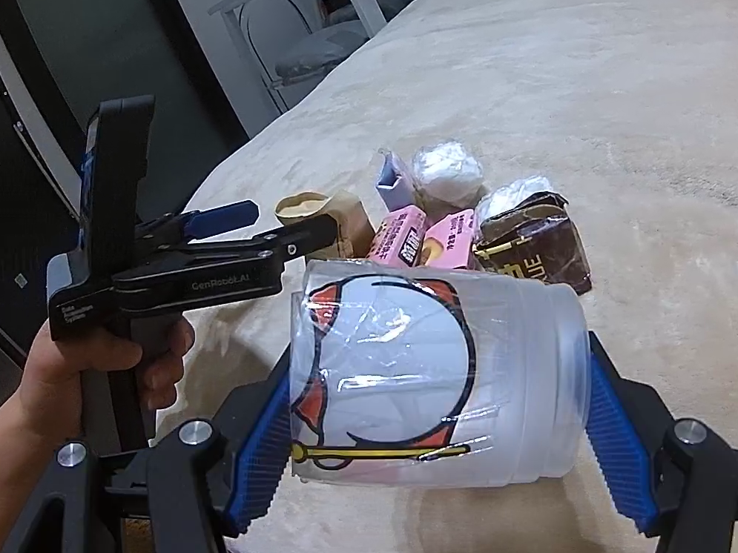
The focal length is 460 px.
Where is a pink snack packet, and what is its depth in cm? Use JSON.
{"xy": [400, 234], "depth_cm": 30.9}
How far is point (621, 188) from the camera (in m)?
0.306
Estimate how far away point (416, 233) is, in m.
0.316
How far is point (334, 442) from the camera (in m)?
0.091
